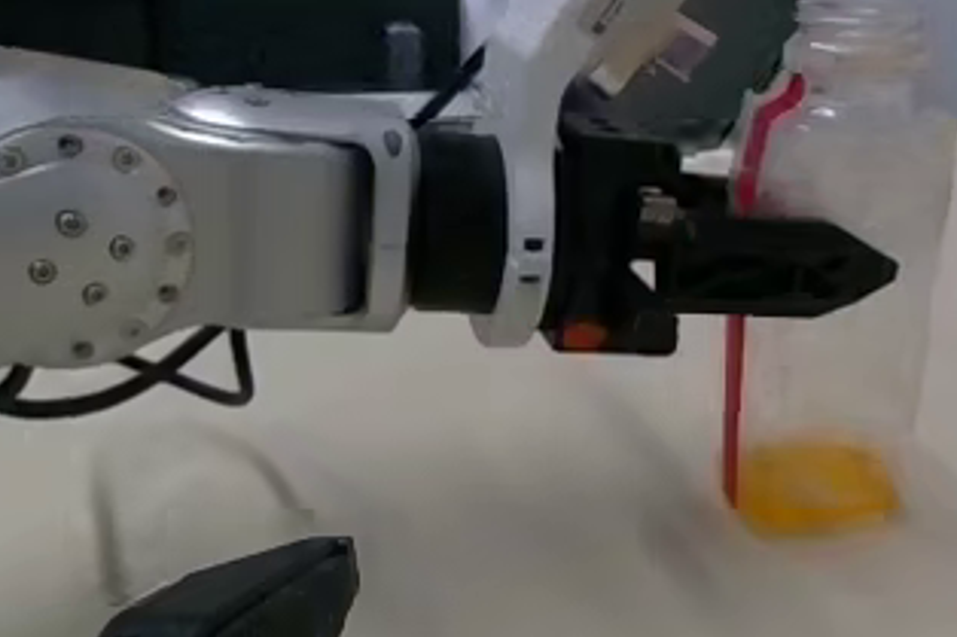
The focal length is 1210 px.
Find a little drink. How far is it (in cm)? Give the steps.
Position in the image: (815, 483)
Edges: (818, 535), (859, 0)
Span in the image = √((859 - 818)² + (535 - 0)²) = 537 px
Real span ≈ 16.9 cm
Depth = focal length × real span / span in the image = 1210 × 16.9 / 537 = 38.1 cm
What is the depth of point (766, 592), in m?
0.369
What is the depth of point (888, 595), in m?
0.372
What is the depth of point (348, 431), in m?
0.435
